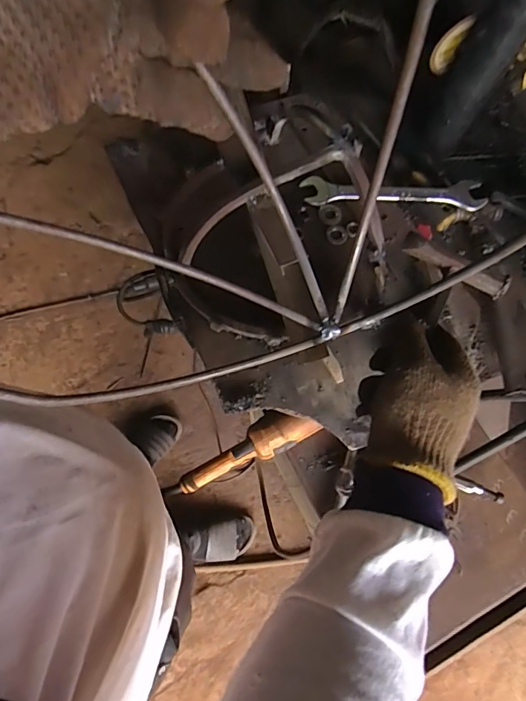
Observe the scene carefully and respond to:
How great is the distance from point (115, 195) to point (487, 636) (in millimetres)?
1567

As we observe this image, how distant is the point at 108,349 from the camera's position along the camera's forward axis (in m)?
1.299

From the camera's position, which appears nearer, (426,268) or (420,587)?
(420,587)

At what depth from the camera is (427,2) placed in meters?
0.142

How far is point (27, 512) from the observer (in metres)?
0.243

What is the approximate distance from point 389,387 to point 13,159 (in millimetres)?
1569

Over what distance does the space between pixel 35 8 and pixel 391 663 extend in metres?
0.339

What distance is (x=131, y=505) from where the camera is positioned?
0.308 meters

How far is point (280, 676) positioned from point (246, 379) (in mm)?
258

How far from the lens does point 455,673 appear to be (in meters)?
1.102

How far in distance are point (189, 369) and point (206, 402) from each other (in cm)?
10.8

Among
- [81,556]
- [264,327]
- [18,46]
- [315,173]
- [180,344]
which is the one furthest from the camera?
[180,344]

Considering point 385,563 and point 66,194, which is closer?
point 385,563

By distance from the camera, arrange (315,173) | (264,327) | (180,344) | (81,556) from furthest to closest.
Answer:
(180,344)
(315,173)
(264,327)
(81,556)

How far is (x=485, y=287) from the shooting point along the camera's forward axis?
40.5 cm

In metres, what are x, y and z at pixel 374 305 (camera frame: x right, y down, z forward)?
(0.113, -0.046, 0.452)

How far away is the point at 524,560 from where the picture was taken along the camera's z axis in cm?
68.7

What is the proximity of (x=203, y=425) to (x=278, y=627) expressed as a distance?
998 millimetres

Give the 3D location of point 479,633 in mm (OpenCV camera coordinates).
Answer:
(538, 702, 1106)

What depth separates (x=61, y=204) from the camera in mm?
1379

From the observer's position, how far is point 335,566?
0.911 ft

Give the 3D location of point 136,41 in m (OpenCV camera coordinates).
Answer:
(-0.049, -0.119, 0.171)

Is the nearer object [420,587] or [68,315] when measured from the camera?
[420,587]
